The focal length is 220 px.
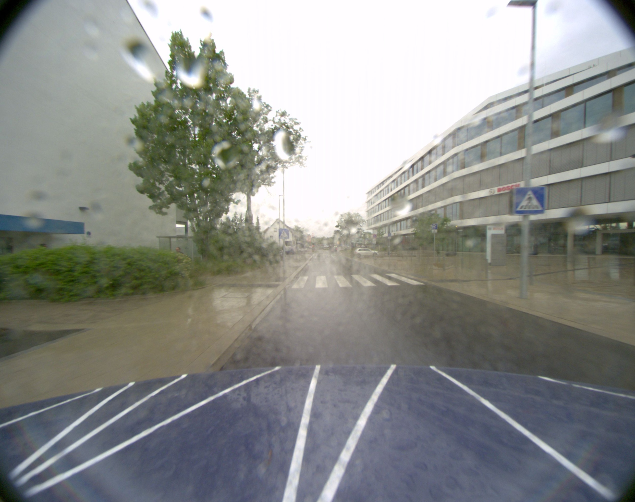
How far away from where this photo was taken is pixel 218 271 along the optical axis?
13.3 m

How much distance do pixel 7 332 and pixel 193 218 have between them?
10289 millimetres

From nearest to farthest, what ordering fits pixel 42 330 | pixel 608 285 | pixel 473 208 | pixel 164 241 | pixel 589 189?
pixel 42 330 → pixel 608 285 → pixel 164 241 → pixel 589 189 → pixel 473 208

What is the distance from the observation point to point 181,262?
821cm

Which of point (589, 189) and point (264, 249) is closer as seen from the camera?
point (264, 249)

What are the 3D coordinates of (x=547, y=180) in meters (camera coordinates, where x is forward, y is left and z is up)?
(27.28, -28.05, 8.92)

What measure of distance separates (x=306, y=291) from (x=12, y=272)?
8552 mm

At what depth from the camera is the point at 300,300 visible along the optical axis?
7485 millimetres

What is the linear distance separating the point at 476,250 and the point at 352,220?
42.9m

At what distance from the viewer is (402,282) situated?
10.4 meters

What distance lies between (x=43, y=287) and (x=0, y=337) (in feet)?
8.58

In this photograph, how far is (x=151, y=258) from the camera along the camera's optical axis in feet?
23.5

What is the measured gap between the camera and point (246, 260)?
773 inches

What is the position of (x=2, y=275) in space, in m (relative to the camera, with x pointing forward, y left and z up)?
(6.29, 8.93, -0.62)

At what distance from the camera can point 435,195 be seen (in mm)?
45939

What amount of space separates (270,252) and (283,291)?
1307 centimetres

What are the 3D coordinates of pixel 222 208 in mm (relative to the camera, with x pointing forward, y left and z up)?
(14662, 6314, 2931)

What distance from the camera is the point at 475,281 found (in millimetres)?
10433

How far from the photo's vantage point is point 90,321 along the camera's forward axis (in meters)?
5.13

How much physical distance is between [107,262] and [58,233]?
21.9 feet

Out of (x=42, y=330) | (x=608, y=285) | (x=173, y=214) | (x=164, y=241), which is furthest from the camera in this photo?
(x=173, y=214)

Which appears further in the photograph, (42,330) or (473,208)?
(473,208)

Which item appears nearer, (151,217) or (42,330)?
(42,330)
